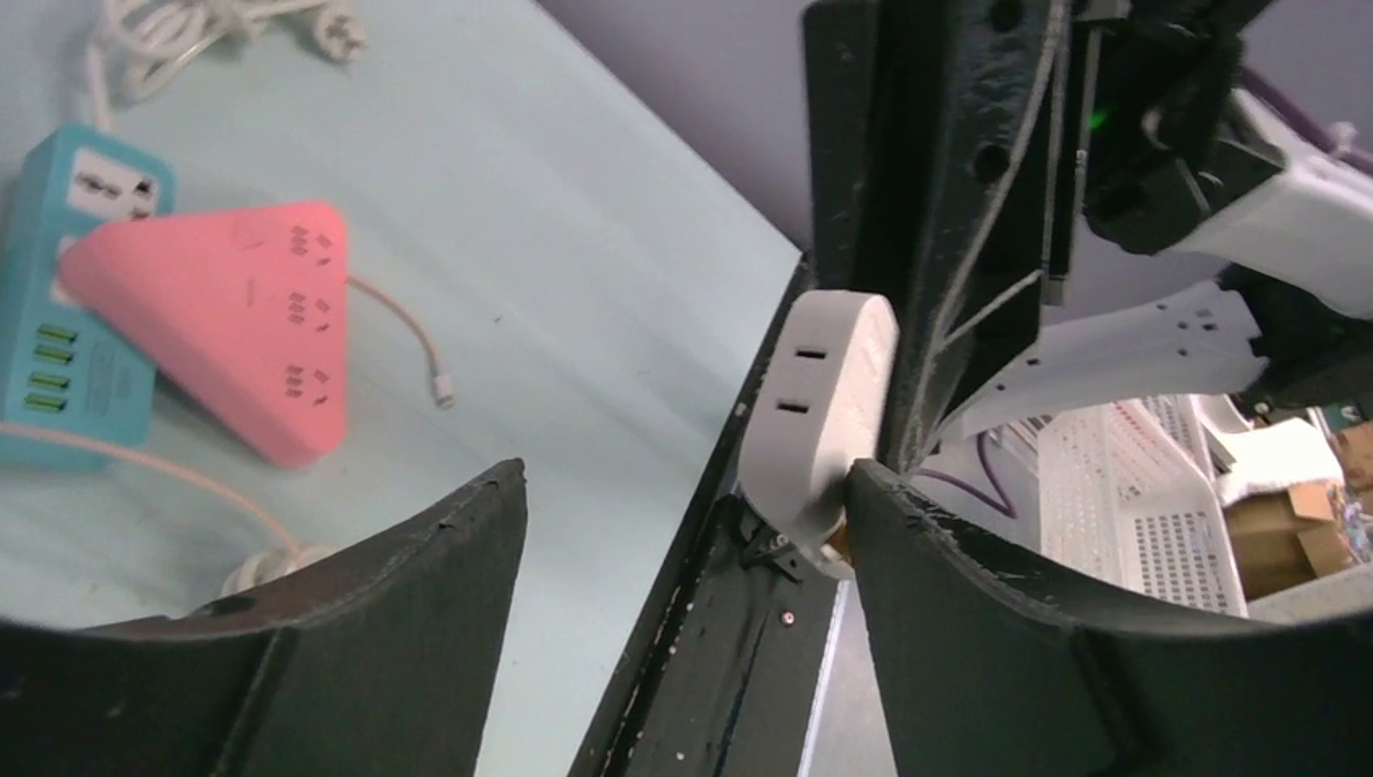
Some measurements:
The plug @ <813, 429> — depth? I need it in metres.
0.137 m.
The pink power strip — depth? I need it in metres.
0.323 m.
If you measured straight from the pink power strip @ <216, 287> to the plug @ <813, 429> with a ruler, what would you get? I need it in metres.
0.314 m.
